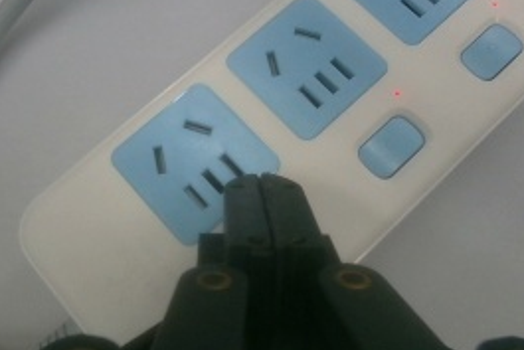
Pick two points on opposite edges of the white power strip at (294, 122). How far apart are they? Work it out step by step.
Actual span ~ 6.9 cm
Endpoints: (228, 41), (384, 232)
Apparent span = sqrt((384 - 228)**2 + (232 - 41)**2) = 247 px
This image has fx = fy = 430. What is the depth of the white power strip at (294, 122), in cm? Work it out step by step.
Distance from the camera = focal length * actual span / apparent span = 430 * 6.9 / 247 = 12.0 cm
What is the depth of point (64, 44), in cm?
16.1
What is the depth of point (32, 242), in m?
0.113
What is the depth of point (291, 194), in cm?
8.9
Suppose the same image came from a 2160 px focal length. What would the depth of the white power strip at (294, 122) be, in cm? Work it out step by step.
Distance from the camera = focal length * actual span / apparent span = 2160 * 6.9 / 247 = 60.3 cm
